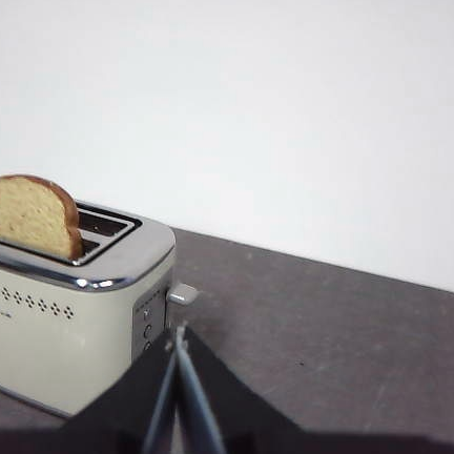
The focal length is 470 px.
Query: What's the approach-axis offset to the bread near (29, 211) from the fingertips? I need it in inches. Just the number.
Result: 12.9
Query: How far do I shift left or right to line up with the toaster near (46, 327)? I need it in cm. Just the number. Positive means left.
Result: 11.7
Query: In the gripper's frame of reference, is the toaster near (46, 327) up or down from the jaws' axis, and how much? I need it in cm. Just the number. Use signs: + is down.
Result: 14.7
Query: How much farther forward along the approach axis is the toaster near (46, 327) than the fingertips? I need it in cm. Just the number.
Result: 26.4
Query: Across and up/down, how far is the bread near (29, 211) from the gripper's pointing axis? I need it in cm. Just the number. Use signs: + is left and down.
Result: (14.0, 5.9)
